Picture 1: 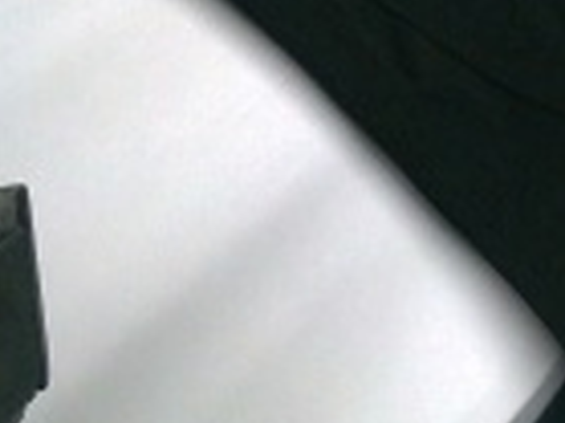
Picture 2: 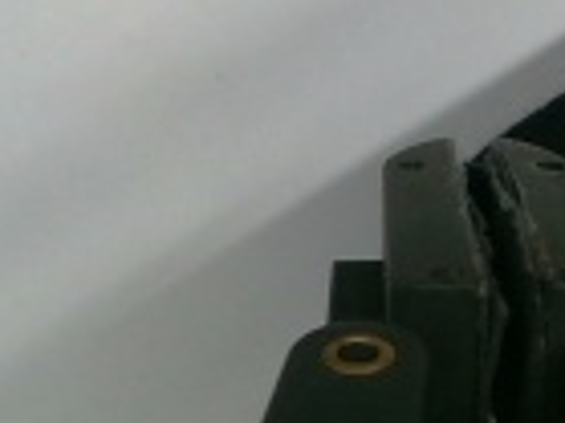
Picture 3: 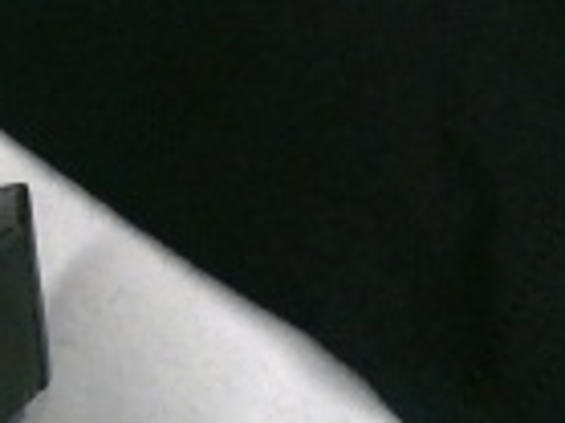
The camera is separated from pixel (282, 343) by 10.6 centimeters.
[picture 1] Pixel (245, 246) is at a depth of 21.2 centimeters.
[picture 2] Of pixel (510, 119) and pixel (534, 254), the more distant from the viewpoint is pixel (510, 119).
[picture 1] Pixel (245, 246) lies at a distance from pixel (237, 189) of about 1.4 centimeters.
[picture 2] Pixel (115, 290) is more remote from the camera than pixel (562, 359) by 10.2 centimeters.
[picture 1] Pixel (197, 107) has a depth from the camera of 22.1 centimeters.
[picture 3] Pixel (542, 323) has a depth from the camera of 10.6 centimeters.
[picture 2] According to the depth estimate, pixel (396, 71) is 18.7 centimeters from the camera.
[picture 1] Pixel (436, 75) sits 23.0 centimeters from the camera.
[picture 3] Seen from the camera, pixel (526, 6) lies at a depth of 12.2 centimeters.
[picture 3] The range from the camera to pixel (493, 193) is 11.1 centimeters.
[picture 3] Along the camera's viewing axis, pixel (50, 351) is 10.4 centimeters out.
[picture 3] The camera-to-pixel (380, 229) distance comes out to 11.0 centimeters.
